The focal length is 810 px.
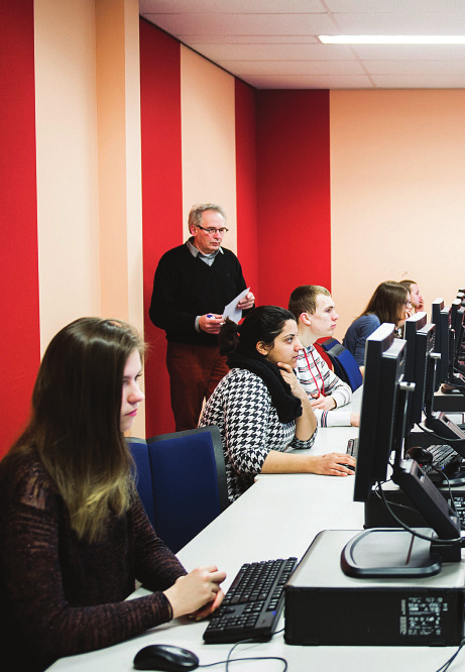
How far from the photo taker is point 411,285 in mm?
6492

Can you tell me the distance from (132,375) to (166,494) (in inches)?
33.6

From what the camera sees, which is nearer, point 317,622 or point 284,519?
point 317,622

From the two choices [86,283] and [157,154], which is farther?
[157,154]

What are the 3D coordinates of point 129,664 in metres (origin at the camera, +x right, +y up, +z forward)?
(-0.17, -0.55, 1.36)

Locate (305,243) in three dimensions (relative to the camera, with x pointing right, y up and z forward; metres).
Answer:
(0.65, 0.82, 7.24)

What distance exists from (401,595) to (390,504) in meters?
0.52

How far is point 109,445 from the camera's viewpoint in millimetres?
1555

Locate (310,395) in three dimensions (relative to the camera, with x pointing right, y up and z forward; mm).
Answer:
(361, -274, 3764)

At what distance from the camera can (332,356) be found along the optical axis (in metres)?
4.62

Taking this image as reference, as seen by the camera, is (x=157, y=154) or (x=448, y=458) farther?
(x=157, y=154)

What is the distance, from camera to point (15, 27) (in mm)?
3416

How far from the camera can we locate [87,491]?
1.53 meters

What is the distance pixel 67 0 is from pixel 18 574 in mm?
3250

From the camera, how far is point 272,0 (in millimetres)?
4441

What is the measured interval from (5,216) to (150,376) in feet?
5.86

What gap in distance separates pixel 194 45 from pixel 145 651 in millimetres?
4772

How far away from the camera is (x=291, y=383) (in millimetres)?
2996

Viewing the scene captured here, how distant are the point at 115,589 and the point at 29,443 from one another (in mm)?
363

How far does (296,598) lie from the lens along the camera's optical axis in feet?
4.53

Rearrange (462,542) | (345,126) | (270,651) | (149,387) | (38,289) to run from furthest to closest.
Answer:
1. (345,126)
2. (149,387)
3. (38,289)
4. (462,542)
5. (270,651)

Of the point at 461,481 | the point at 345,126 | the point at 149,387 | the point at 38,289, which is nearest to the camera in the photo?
the point at 461,481

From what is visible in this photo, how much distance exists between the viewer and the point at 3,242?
3.33m
